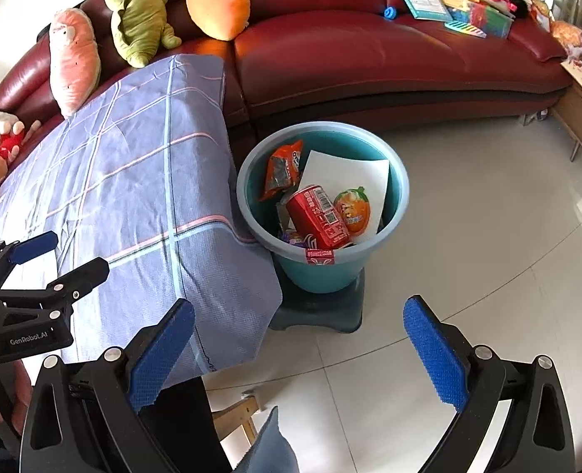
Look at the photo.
**Question:** Guess how far pixel 299,104 is from the lens.
a. 918 mm b. 604 mm c. 398 mm
**Answer:** b. 604 mm

**Question:** distance camera pixel 171,164
a. 187 mm b. 291 mm
**Answer:** b. 291 mm

**Question:** is pixel 369,197 nearer to camera compared to pixel 402,280
a. No b. Yes
**Answer:** b. Yes

**Question:** Depth to pixel 435,345, please.
a. 111 mm b. 74 mm c. 166 mm d. 249 mm
**Answer:** b. 74 mm

**Question:** From where the camera sits, does pixel 198,259 lie nearer than pixel 142,86?
a. No b. Yes
**Answer:** b. Yes

**Question:** how far pixel 142,86 from pixel 369,197
a. 2098 mm b. 1071 mm c. 279 mm d. 547 mm
**Answer:** d. 547 mm

